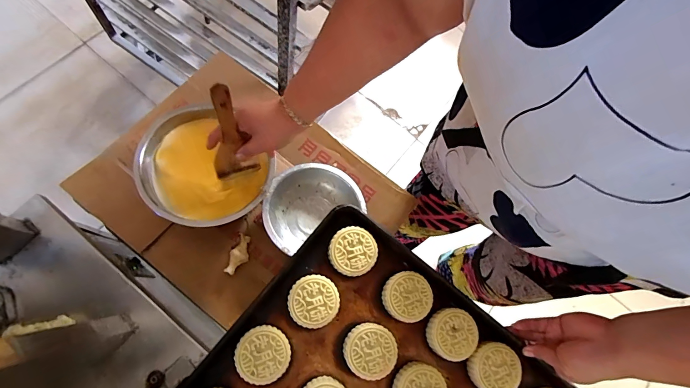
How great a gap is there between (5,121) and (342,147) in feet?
4.175

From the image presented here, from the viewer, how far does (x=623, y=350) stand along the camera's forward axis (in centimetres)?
40.3

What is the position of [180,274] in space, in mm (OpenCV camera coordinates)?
(-289, 142, 584)

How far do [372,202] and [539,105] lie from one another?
46.7 centimetres

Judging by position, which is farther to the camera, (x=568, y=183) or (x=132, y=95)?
(x=132, y=95)

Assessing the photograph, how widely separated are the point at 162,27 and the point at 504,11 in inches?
41.28

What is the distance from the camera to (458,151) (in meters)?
0.518

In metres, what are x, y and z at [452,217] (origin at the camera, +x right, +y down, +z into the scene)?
(0.212, 0.048, 0.691)

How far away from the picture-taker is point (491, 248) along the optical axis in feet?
2.336

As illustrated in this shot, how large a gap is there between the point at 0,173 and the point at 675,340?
1.711 meters

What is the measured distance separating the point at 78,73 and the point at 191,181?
988 mm

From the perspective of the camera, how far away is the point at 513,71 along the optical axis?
0.812 ft

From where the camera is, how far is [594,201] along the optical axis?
249 mm

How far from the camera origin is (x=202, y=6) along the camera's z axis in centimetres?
76.8

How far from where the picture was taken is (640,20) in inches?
7.32

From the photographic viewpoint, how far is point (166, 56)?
1.128 m

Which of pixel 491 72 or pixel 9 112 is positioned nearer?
pixel 491 72

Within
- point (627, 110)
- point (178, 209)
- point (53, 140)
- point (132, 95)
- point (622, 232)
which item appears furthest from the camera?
point (132, 95)

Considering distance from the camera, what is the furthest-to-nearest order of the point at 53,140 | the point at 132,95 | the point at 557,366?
the point at 132,95 > the point at 53,140 > the point at 557,366

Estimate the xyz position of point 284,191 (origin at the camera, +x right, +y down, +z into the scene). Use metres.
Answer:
(-0.116, -0.003, 0.646)

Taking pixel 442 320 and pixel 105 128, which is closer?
pixel 442 320

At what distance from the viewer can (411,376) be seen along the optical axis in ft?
1.529

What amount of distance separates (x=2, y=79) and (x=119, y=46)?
473 millimetres
